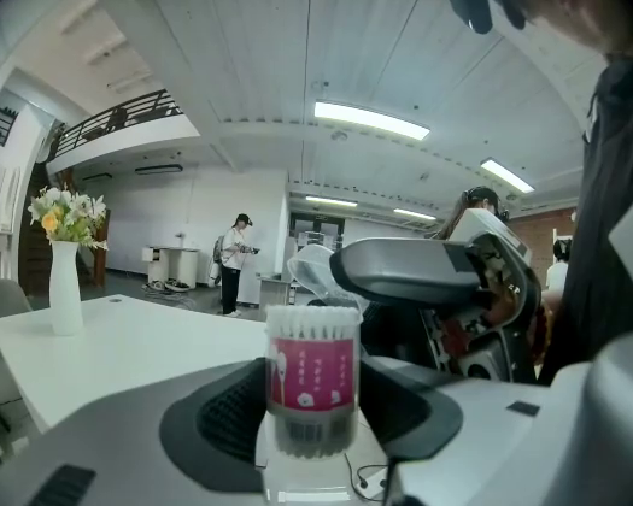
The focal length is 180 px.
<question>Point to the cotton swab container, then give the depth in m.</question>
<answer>x=312, y=374, 0.07 metres</answer>
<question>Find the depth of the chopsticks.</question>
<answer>not in frame</answer>
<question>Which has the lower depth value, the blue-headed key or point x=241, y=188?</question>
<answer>not found</answer>
